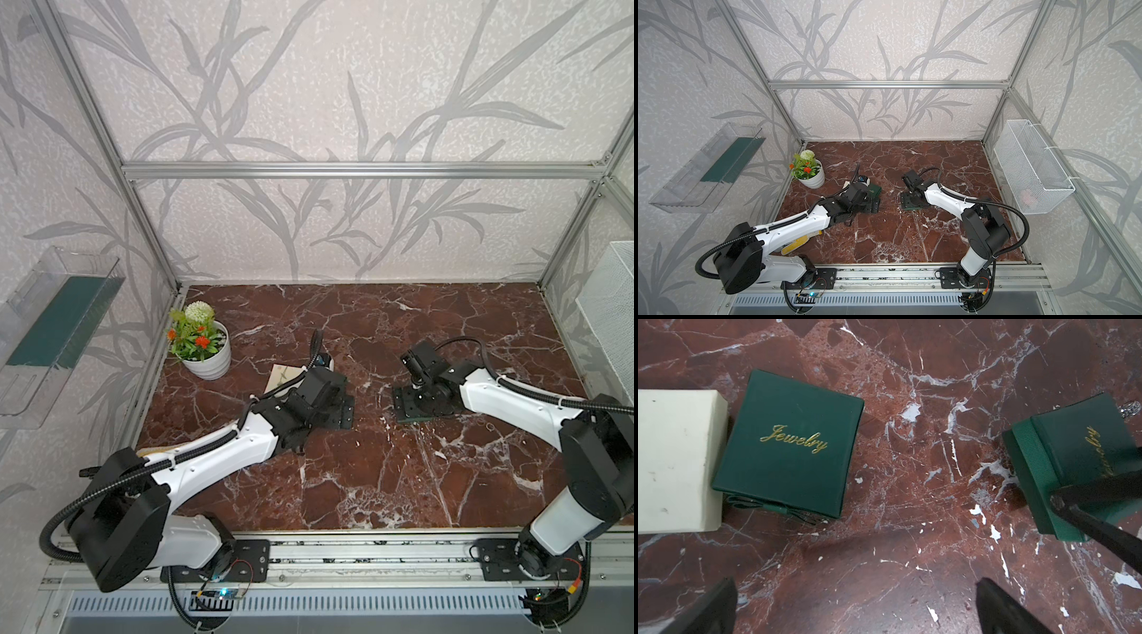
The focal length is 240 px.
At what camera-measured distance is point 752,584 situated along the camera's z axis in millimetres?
170

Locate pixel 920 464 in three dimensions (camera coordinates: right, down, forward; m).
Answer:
(0.025, -0.011, 0.221)

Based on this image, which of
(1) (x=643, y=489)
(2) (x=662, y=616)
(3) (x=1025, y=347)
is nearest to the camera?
(1) (x=643, y=489)

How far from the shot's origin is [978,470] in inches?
9.31

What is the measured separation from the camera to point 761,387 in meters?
0.158

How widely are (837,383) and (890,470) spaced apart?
0.288 ft

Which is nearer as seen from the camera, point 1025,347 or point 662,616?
point 662,616

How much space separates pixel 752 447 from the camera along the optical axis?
0.494 ft

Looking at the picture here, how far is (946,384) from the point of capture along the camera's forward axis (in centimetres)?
24.2

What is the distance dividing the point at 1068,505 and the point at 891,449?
127 mm

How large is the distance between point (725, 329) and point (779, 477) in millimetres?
148

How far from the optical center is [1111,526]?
0.163m

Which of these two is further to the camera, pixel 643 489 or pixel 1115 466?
pixel 1115 466

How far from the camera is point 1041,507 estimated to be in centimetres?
19.7

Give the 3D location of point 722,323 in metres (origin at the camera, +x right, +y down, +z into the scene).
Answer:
(-0.150, -0.128, 0.189)

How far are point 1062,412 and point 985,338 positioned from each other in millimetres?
121

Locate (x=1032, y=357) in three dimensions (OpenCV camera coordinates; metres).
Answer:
(0.153, -0.123, 0.278)

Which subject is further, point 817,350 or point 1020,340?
point 1020,340

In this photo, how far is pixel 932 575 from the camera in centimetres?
20.9

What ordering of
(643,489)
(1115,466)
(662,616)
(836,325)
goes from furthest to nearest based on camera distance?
(836,325), (1115,466), (662,616), (643,489)

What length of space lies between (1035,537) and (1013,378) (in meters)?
0.150

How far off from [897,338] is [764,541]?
0.695ft

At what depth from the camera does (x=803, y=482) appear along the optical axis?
15.7cm
